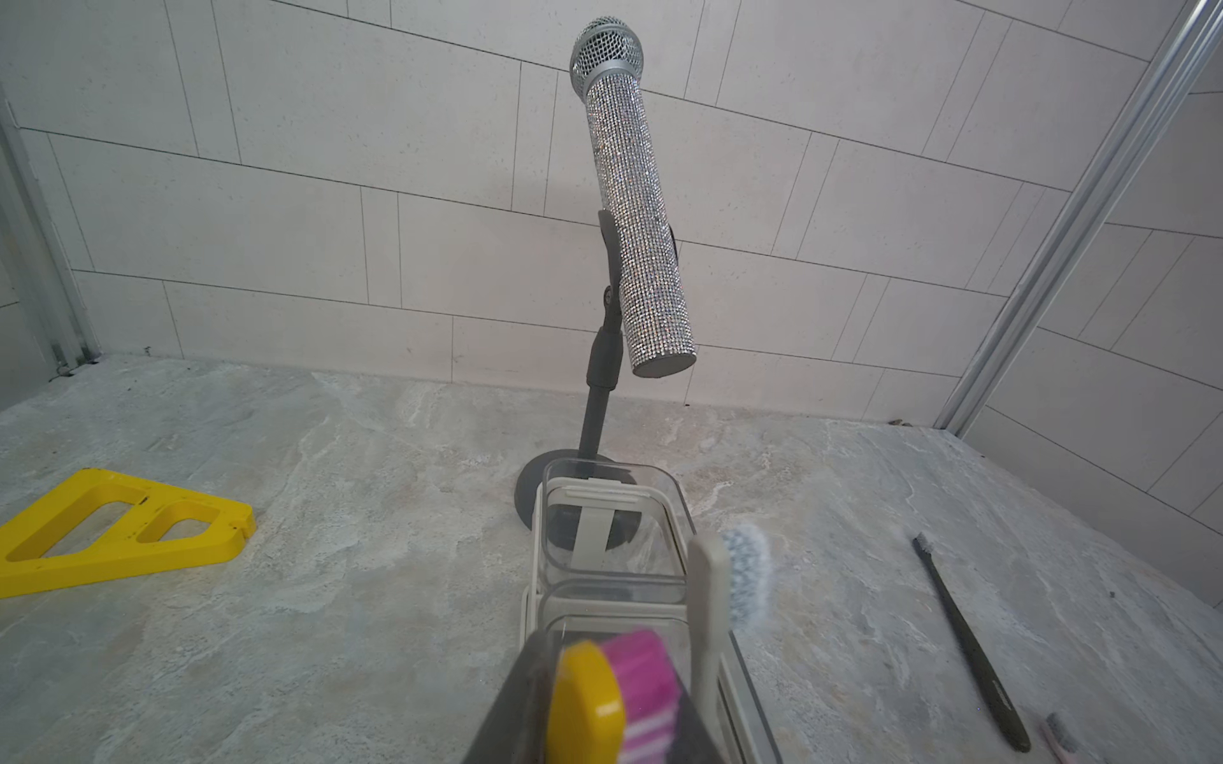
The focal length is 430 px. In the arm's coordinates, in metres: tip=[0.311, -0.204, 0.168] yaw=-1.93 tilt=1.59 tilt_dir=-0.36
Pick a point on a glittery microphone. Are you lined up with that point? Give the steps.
Glittery microphone: pixel (605, 65)
Going straight down, the gripper lands: below the image
Offset right in the image ≈ -0.016 m
Offset up in the image ≈ 0.268 m
Image right, in the arm's axes = (cos(yaw), sin(yaw)) = (cos(-1.93), sin(-1.93)) = (-0.352, -0.936)
Image up, in the arm's axes = (-sin(yaw), cos(yaw)) = (0.936, -0.352)
Move = offset right × image right + offset up × image up = -0.016 × (-0.352, -0.936) + 0.268 × (0.936, -0.352) = (0.256, -0.079) m
New position = tip + move = (0.311, -0.204) + (0.256, -0.079) = (0.567, -0.283) m
Length of the move = √(0.256² + (-0.079)²) = 0.268 m
Lined up (within 0.02 m)? 0.268 ≥ 0.02, so no
